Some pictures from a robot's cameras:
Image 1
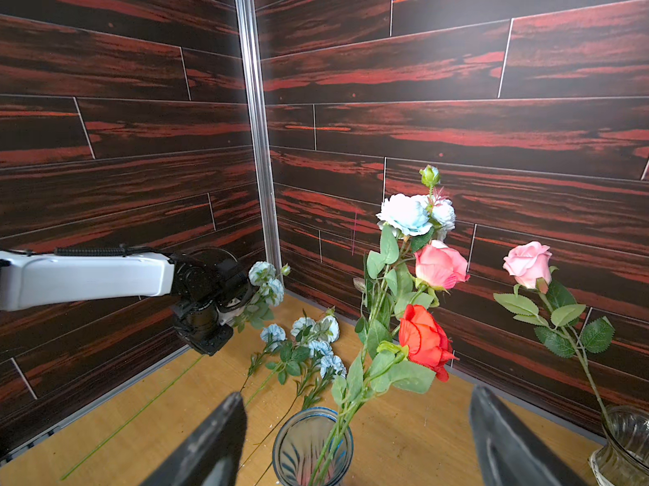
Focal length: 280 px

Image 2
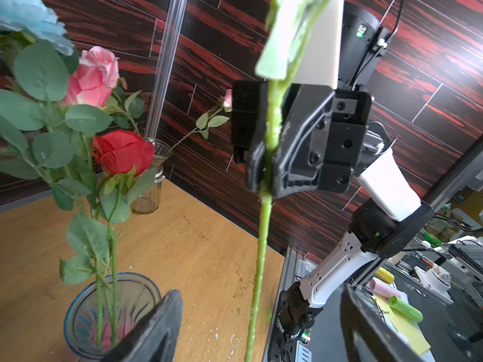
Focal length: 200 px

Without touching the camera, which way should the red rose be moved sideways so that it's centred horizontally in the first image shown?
left
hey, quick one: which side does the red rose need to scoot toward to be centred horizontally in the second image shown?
right
